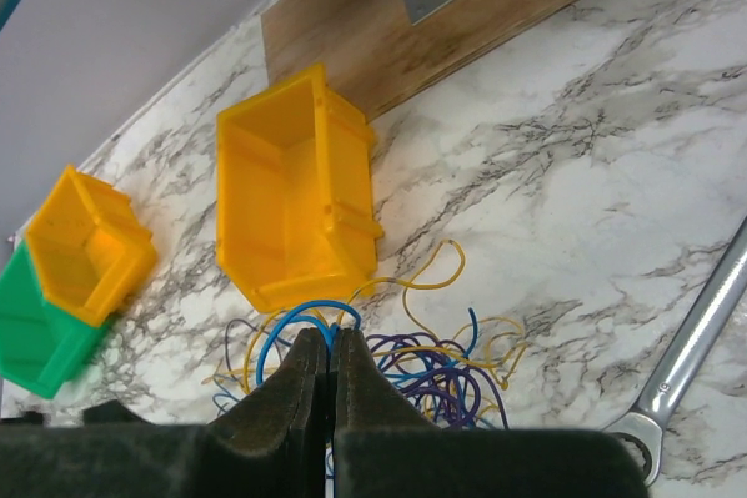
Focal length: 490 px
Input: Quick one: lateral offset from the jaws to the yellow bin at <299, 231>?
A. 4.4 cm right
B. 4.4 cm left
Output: B
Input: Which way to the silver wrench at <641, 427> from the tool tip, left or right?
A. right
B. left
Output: A
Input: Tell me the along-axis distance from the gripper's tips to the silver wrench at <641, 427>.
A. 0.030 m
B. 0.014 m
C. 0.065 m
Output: A
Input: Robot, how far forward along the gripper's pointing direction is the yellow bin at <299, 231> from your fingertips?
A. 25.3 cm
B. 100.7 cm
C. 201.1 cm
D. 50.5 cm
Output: A
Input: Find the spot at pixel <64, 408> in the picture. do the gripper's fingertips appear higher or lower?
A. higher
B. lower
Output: A
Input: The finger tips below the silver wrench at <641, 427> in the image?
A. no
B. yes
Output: A
